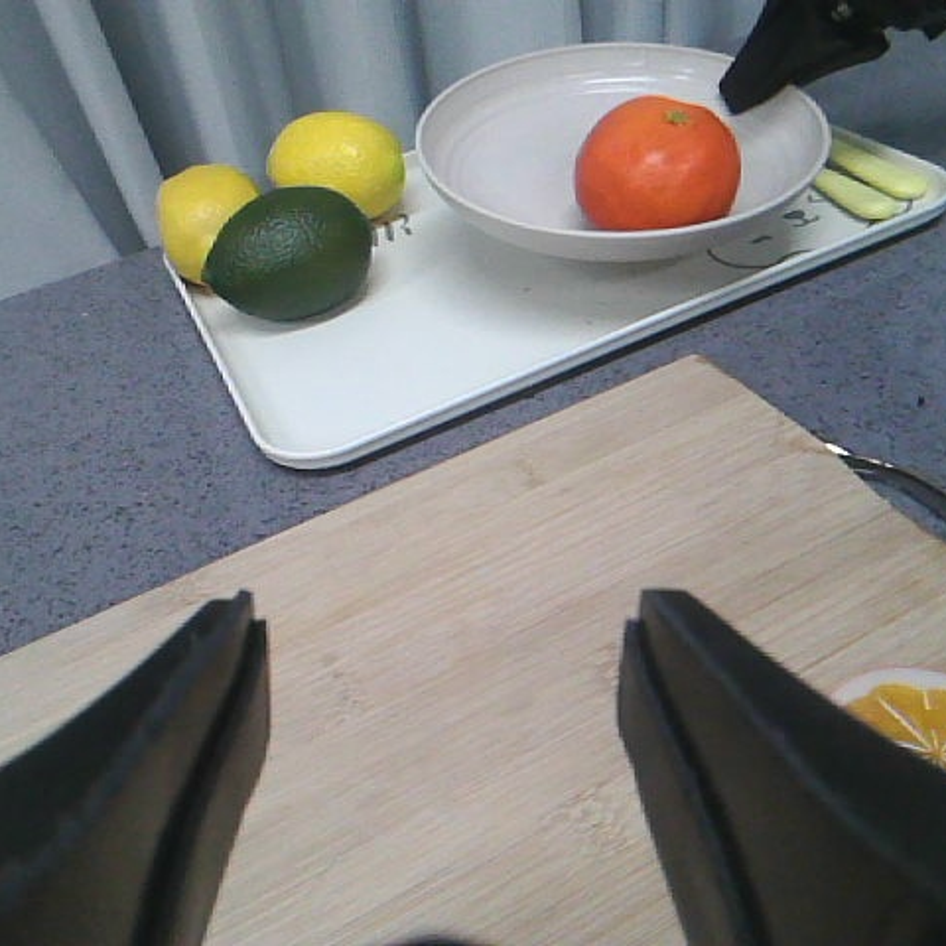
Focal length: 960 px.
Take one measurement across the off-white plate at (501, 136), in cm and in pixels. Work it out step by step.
Real size: about 19.1 cm
Edge pixels: (418, 152), (826, 152)
Apparent size = 826 - 418 = 408 px
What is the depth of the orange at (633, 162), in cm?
42.7
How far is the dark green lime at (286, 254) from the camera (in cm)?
46.8
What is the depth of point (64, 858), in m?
0.065
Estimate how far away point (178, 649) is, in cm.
9.7
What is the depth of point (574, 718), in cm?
28.5
